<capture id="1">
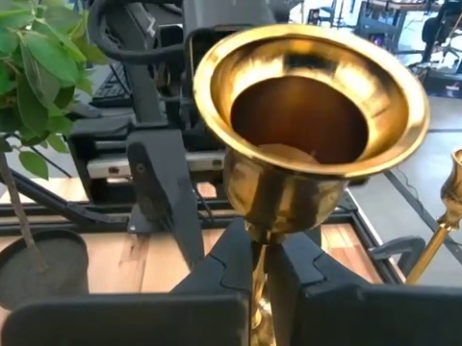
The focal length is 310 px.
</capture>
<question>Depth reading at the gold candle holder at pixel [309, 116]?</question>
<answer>8.9 cm</answer>
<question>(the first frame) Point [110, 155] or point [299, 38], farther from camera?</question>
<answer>Point [110, 155]</answer>
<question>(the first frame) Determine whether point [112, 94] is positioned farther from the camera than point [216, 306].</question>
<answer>Yes</answer>
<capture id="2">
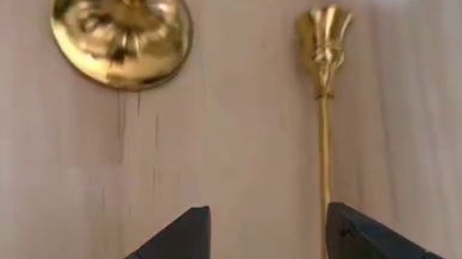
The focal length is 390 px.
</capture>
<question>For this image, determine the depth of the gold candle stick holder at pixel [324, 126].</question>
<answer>22.2 cm</answer>
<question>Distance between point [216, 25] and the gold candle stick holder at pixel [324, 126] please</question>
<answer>8.3 cm</answer>
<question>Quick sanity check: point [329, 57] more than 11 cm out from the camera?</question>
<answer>Yes</answer>
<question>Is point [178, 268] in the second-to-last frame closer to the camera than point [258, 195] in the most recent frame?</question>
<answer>No</answer>
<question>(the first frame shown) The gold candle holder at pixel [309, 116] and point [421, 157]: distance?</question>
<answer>278.4 cm</answer>
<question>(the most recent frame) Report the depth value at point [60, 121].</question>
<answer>17.4 cm</answer>
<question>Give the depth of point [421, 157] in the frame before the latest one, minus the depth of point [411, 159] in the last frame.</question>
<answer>220.4 cm</answer>
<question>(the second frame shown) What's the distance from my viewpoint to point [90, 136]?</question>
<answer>17.8 cm</answer>
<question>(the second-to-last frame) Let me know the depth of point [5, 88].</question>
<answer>21.2 cm</answer>
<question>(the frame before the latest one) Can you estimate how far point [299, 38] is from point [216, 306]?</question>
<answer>7.1 cm</answer>
